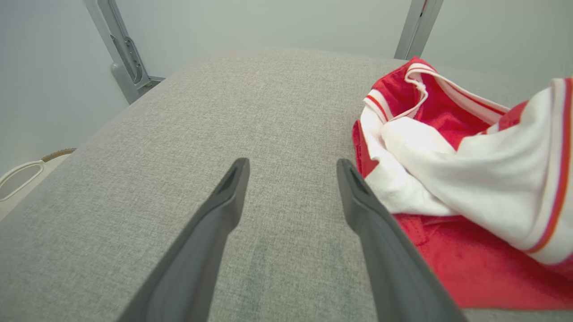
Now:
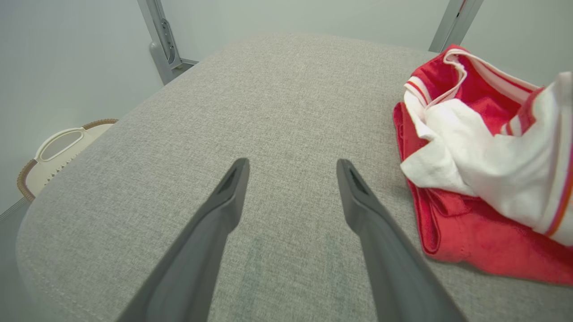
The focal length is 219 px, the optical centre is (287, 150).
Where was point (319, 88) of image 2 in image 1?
[277, 108]
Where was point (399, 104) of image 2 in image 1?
[357, 122]
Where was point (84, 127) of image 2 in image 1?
[43, 159]
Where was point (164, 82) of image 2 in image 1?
[129, 102]
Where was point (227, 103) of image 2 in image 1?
[179, 133]
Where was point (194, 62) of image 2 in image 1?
[160, 80]
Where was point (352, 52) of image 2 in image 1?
[313, 66]
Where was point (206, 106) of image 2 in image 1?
[156, 138]
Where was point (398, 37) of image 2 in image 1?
[364, 44]
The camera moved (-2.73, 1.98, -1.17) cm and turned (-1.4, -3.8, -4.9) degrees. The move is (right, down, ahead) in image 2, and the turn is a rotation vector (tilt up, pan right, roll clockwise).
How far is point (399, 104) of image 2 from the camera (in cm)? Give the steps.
In image 1: (357, 122)
Lens distortion: small
Without the rotation = (357, 122) rotated by (1.4, 3.8, 4.9) degrees = (376, 123)
Shift in x = 376 - 399 = -23 px
Pixels from centre = 376 - 287 = 89 px
Depth = (focal length × move right - pixels from centre × move ahead) / shift = (219 × (-2.73) - 89 × (-1.17)) / (-23) = (-597.87 - (-104.13)) / (-23) = -493.74 / (-23) = 21.5 cm
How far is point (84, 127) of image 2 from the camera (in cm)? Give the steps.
In image 1: (43, 159)
Lens distortion: too large to triangulate
Depth by eye ≈ 52.4 cm
